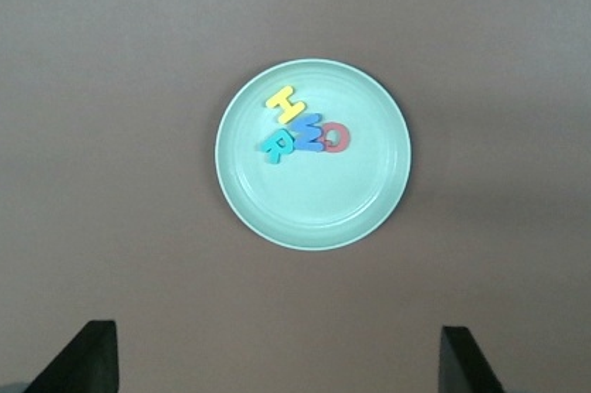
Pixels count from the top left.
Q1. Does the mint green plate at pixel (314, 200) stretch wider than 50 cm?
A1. no

